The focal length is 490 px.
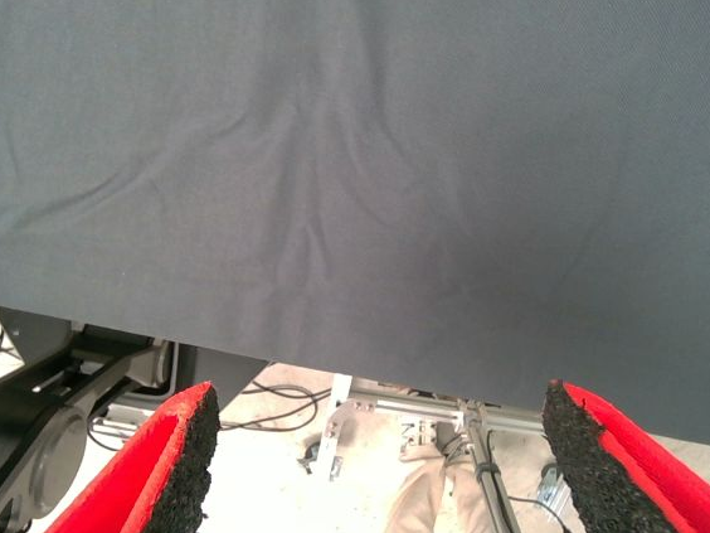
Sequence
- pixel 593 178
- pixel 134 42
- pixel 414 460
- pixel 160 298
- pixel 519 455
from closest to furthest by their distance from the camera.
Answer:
1. pixel 134 42
2. pixel 593 178
3. pixel 160 298
4. pixel 414 460
5. pixel 519 455

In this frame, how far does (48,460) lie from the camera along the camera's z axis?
1.675 feet

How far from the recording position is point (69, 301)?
276 mm

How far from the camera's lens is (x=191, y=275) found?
0.272 m

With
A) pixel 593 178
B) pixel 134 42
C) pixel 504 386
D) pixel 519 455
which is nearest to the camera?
pixel 134 42

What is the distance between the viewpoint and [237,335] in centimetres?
28.7

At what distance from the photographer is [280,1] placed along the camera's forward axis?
222 millimetres

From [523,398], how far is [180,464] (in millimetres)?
272

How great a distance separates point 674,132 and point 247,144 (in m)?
0.213

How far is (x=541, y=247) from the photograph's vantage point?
268mm

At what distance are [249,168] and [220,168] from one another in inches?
0.59

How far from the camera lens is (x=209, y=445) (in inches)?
3.51

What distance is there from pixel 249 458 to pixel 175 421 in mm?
1664

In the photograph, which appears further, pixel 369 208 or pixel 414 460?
pixel 414 460

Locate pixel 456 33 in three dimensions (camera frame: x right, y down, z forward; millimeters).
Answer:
(47, -108, 229)

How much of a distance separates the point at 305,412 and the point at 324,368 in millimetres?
1296

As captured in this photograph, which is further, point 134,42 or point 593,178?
point 593,178

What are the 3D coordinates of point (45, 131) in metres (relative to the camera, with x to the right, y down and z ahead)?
(-0.157, -0.068, 0.241)

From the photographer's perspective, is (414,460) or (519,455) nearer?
(414,460)

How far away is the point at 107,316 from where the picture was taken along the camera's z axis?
281 mm

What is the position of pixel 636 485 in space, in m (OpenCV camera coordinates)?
(0.041, 0.032, 0.070)

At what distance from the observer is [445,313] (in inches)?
11.15

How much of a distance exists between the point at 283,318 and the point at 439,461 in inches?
53.11
